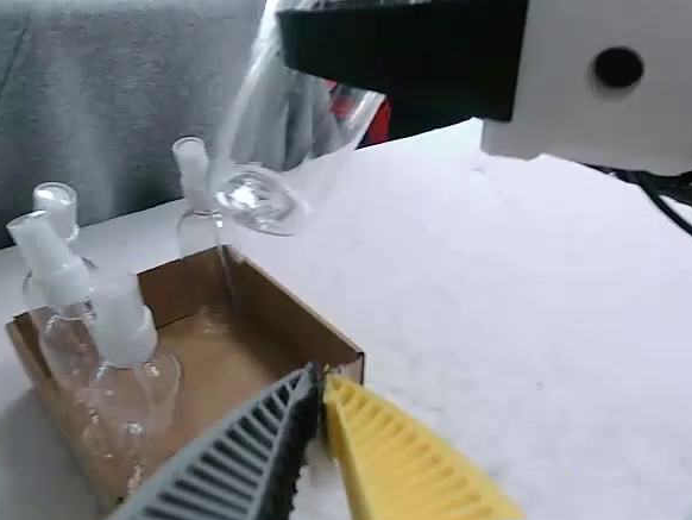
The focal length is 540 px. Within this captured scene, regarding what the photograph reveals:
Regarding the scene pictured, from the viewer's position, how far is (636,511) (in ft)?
0.969

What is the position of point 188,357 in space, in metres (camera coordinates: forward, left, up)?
(0.378, 0.110, -0.068)

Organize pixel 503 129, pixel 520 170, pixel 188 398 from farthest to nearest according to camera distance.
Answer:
pixel 520 170, pixel 188 398, pixel 503 129

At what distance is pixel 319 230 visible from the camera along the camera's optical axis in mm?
533

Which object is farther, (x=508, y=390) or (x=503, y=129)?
(x=508, y=390)

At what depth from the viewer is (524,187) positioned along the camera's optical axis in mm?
630

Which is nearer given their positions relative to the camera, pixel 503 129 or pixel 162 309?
pixel 503 129

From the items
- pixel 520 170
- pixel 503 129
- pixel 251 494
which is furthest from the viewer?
pixel 520 170

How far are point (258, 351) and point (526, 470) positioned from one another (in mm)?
193

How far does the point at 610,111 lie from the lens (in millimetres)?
97

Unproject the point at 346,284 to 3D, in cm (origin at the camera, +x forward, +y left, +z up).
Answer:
(46.0, -0.1, -2.2)

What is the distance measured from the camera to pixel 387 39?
0.386ft

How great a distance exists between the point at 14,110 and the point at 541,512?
47.4 cm

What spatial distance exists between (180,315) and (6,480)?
14.6 cm

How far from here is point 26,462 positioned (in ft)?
1.018

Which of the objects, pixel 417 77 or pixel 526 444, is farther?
pixel 526 444

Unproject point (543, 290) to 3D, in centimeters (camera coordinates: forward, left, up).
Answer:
(46.3, -17.2, -2.7)

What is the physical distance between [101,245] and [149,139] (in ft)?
0.365

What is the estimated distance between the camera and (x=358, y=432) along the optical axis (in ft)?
0.342

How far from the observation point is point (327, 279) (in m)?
0.466

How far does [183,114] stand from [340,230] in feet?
0.626

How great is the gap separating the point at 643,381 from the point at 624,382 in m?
0.015

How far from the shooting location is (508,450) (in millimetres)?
326
